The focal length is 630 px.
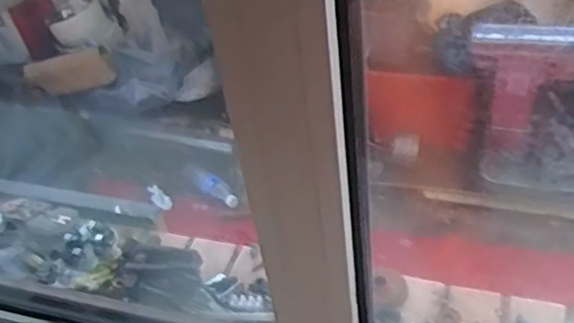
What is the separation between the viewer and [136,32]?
2.063 meters

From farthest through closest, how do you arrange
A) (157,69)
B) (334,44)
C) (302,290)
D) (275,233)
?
1. (157,69)
2. (302,290)
3. (275,233)
4. (334,44)

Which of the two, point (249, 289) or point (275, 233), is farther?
point (249, 289)

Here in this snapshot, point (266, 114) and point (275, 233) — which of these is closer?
point (266, 114)

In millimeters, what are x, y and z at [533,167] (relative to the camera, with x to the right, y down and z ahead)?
(637, 16, 1597)

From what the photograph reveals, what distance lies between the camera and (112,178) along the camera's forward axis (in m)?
1.888

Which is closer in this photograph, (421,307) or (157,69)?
(421,307)

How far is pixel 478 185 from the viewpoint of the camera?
1.654 m

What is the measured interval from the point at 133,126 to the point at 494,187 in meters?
1.026

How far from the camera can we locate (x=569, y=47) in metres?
1.501

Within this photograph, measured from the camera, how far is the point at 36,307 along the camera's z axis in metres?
0.761

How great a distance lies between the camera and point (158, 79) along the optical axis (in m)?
1.890

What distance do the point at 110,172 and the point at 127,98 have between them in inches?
9.13

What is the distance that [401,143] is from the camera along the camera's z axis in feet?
5.560

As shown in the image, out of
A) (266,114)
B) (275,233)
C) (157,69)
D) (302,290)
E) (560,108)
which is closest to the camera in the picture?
(266,114)

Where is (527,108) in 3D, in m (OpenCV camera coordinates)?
(0.611, -0.134, 1.575)

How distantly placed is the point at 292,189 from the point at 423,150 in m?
1.318

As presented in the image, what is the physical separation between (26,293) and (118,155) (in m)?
1.117

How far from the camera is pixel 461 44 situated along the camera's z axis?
1610 millimetres

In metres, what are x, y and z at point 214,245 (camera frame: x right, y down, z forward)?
(-0.093, 0.109, 0.823)

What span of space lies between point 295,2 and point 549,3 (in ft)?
4.760

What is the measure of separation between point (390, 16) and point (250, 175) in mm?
1279

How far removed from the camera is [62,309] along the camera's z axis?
75.4cm
